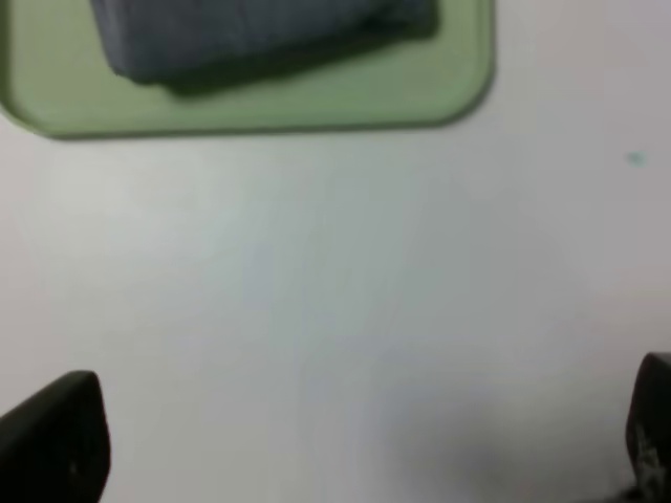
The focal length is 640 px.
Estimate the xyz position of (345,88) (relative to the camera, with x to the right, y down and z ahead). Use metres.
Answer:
(0.006, -0.087, 0.346)

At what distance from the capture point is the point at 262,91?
0.35 m

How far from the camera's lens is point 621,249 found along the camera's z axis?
34.1 centimetres

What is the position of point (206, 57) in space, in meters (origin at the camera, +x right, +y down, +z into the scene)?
(-0.064, -0.096, 0.320)

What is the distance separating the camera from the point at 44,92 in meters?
0.35

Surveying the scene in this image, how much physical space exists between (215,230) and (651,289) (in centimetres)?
23.5

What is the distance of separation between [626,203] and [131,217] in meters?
0.27

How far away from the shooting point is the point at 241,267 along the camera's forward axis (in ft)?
1.15

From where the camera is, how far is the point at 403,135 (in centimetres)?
34.6

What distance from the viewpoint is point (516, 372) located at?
34.2cm

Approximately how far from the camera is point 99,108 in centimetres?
35.1

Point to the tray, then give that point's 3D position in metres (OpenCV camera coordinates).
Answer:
[314,106], at (-0.011, -0.077, 0.347)

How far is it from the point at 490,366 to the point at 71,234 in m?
0.24

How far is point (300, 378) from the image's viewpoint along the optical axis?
0.35 meters

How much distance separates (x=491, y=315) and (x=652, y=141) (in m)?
0.12
